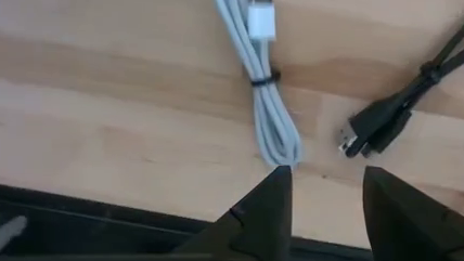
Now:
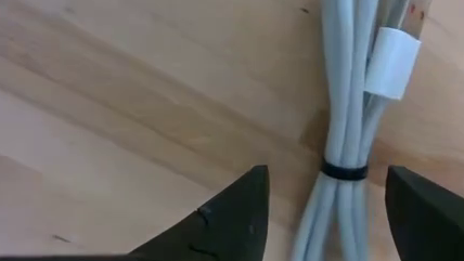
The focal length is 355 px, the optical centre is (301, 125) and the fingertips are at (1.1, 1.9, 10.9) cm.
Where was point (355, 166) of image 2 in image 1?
[263, 77]
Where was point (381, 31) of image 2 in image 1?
[247, 9]
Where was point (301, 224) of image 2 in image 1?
[254, 119]
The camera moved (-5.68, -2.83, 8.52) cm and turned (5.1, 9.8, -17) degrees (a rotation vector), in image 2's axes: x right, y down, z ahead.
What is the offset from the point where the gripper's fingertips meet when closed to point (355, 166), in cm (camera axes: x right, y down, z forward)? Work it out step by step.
Match in image 1: (263, 77)
Lens distortion: small
Without the rotation = (263, 77) rotated by (-5.1, -9.8, 17) degrees = (213, 89)
Disparity in x = 213 - 355 = -142 px
Pixels from centre = 213 - 301 = -88 px
Depth = (focal length * move right - pixels from centre * move ahead) / disparity = (355 * (-5.68) - (-88) * 8.52) / (-142) = (-2016.4 - (-749.76)) / (-142) = -1266.64 / (-142) = 8.9 cm
Right of the camera = (x - centre x) * depth / focal length = (355 - 301) * 8.9 / 355 = 1.4 cm
Down from the camera = (y - centre y) * depth / focal length = (166 - 125) * 8.9 / 355 = 1.0 cm
From the fingertips = (right, down, depth) - fingertips = (1.4, 1.0, 8.9) - (1.1, 1.9, 10.9) = (0.3, -0.9, -2.0) cm
Between the fingers? maybe
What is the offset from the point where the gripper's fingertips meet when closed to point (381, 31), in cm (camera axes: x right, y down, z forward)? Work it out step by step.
Match in image 1: (247, 9)
Lens distortion: small
Without the rotation = (247, 9) rotated by (-5.1, -9.8, 17) degrees = (218, 20)
Disparity in x = 218 - 381 = -163 px
Pixels from centre = 218 - 301 = -83 px
Depth = (focal length * move right - pixels from centre * move ahead) / disparity = (355 * (-5.68) - (-83) * 8.52) / (-163) = (-2016.4 - (-707.16)) / (-163) = -1309.24 / (-163) = 8.0 cm
Right of the camera = (x - centre x) * depth / focal length = (381 - 301) * 8.0 / 355 = 1.8 cm
Down from the camera = (y - centre y) * depth / focal length = (31 - 125) * 8.0 / 355 = -2.1 cm
From the fingertips = (right, down, depth) - fingertips = (1.8, -2.1, 8.0) - (1.1, 1.9, 10.9) = (0.7, -4.0, -2.9) cm
Between the fingers? no
